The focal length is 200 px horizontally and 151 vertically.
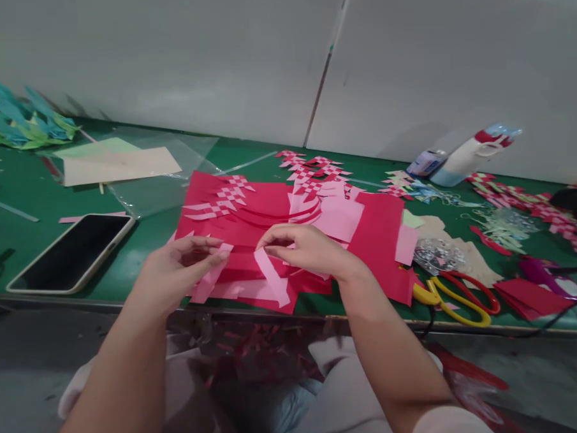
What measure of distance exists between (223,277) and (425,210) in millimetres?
485

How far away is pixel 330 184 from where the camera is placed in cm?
50.2

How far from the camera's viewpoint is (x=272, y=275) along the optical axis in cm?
21.5

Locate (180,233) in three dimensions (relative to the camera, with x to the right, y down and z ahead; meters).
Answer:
(-0.184, 0.040, 0.349)

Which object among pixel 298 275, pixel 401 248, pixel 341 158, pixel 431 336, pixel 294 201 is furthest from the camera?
pixel 431 336

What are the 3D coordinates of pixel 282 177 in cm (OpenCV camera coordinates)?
(-1.5, -12.8, 50.7)

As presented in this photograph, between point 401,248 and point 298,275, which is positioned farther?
point 401,248

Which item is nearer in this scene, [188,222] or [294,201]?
[188,222]

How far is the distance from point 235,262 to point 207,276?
2.96 inches

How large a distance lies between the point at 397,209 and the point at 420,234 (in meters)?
0.08

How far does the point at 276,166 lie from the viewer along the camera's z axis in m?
0.54

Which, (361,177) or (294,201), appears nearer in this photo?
(294,201)

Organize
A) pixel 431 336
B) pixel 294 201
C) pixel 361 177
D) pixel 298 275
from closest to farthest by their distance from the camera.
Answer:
1. pixel 298 275
2. pixel 294 201
3. pixel 361 177
4. pixel 431 336

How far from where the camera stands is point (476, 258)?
15.25 inches

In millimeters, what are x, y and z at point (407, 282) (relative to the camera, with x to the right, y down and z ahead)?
(185, 136, 310)

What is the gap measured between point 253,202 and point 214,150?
0.26 meters

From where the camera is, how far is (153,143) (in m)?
0.55

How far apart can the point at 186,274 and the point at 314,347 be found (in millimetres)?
332

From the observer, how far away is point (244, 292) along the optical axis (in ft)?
0.97

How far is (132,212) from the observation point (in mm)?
374

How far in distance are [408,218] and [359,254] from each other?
0.645 ft

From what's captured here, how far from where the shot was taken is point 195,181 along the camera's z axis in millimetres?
415

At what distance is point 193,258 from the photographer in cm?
26.1
